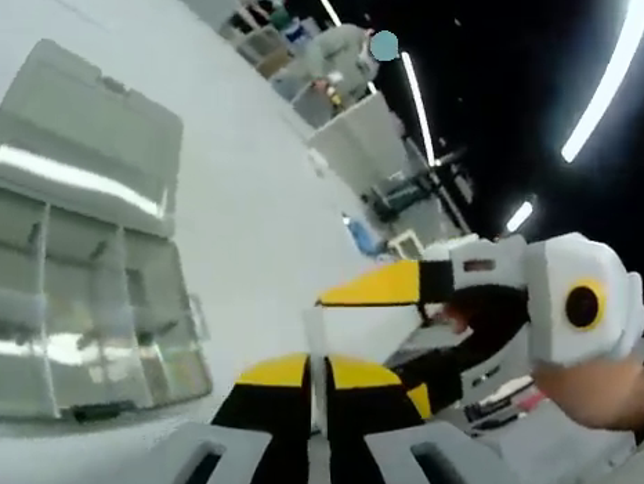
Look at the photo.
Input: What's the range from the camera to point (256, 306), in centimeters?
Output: 34.2 centimeters
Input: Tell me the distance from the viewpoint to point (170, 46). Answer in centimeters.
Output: 45.6 centimeters
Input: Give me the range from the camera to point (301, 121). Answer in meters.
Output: 1.424 meters
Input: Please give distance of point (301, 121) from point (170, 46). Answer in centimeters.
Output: 101.4 centimeters
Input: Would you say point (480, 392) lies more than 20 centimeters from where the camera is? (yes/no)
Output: no
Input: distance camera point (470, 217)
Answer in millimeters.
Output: 4748 millimeters
